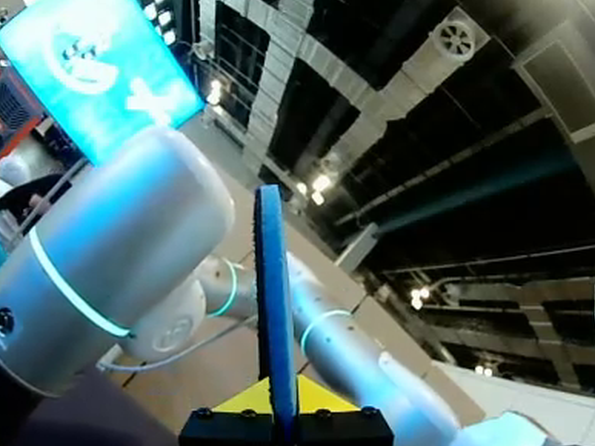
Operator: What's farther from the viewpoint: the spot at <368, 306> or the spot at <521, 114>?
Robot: the spot at <521, 114>
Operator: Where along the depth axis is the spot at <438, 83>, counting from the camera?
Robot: 4.54 metres
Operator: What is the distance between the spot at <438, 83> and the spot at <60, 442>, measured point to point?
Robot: 5.63 metres
